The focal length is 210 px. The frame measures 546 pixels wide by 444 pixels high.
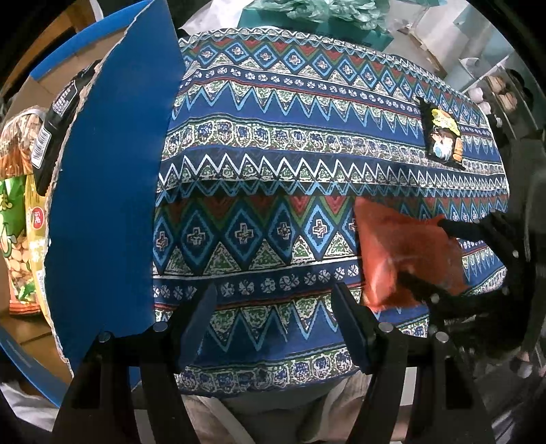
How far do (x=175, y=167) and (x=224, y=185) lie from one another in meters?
0.05

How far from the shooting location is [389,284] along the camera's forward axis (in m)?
0.15

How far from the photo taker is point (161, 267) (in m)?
0.15

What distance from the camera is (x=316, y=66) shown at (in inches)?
7.73

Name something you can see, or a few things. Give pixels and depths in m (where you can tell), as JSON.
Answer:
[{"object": "peanut bag", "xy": [20, 232]}, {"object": "orange packet", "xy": [402, 252], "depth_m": 0.151}, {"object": "patterned tablecloth", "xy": [273, 163], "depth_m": 0.173}, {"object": "black packet", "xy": [444, 137]}]

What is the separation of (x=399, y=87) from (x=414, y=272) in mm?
266

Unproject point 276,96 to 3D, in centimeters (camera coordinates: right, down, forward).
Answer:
(0.4, -13.5, 18.2)

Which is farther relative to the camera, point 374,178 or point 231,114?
point 374,178

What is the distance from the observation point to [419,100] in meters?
0.22

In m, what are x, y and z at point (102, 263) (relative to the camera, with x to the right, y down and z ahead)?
(-0.088, 0.018, 0.082)

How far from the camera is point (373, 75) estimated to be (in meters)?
0.21

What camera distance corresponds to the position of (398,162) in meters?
0.20

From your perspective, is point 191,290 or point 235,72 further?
point 235,72

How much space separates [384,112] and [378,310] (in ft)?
0.77

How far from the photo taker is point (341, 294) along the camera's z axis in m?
0.10

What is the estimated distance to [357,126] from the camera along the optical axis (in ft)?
0.66

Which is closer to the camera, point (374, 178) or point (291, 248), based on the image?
point (291, 248)

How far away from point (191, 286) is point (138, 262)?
43 mm
